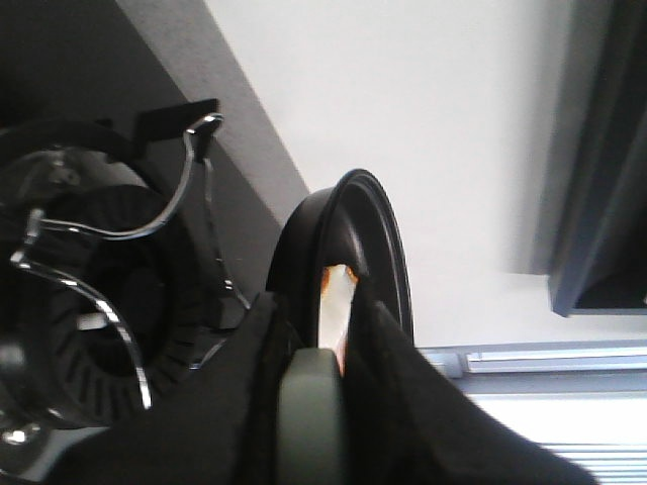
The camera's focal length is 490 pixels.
| proximity winner the surface at (449, 467) vs the surface at (366, 208) | surface at (449, 467) |
| camera range to the surface at (391, 300) (millimetres) | 279 |
| camera depth of the surface at (446, 205) (millimetres) | 662 |
| camera distance difference the surface at (552, 197) vs the surface at (377, 281) (millimetres) | 356 |
| straight-line distance the surface at (446, 205) to the surface at (373, 238) (millimetres) | 420 |
| the surface at (373, 238) distance from lens (millimetres) | 266 |
